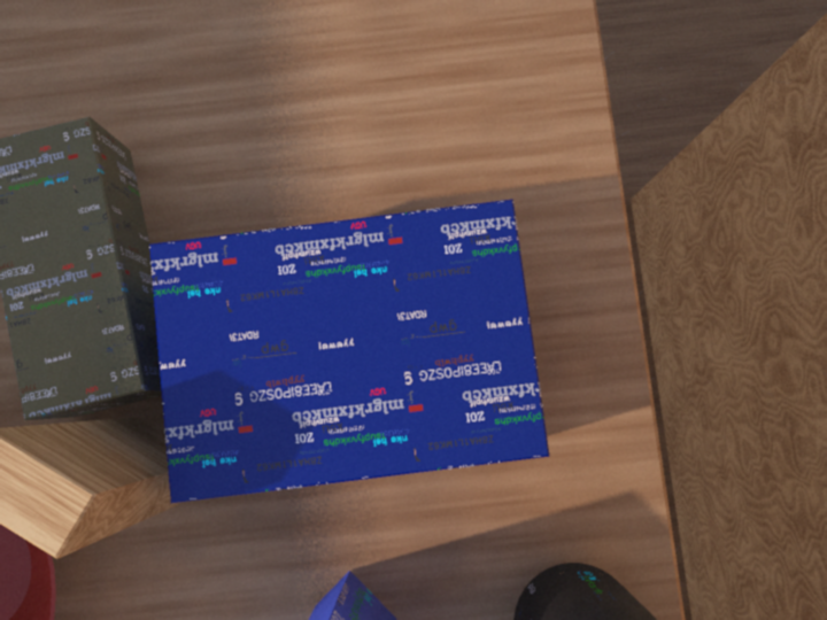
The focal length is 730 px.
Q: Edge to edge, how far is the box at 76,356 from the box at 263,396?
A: 1.6 centimetres
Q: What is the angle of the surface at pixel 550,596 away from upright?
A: 0 deg
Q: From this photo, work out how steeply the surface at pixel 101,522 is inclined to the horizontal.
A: 90 deg
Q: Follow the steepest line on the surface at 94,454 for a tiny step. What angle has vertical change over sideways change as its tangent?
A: 90 deg
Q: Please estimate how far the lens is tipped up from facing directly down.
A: 7 deg
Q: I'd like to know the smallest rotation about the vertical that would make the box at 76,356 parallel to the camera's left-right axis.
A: 76 deg
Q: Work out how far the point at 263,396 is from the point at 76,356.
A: 8.7 centimetres
